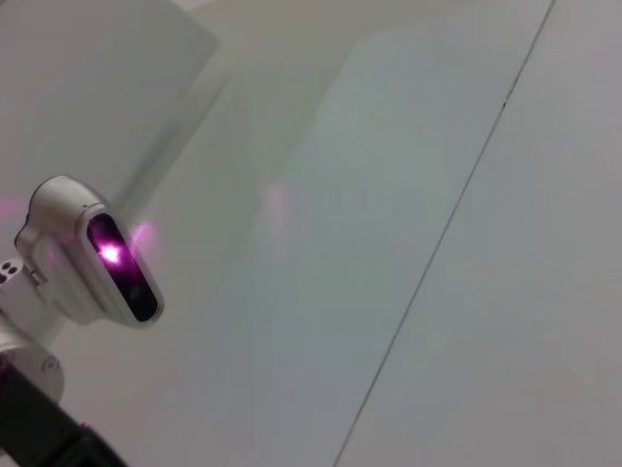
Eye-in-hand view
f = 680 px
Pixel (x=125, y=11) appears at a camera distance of 1.30 metres.
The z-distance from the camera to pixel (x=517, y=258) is 0.69 metres.
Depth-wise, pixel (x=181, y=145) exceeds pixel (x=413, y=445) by 0.70 metres.
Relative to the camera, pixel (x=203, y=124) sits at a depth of 1.33 metres.
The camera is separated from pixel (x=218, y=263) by 1.02 metres.
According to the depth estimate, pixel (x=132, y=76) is 1.29 metres from the camera.
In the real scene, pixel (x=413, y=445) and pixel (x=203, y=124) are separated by 0.86 metres, point to point.
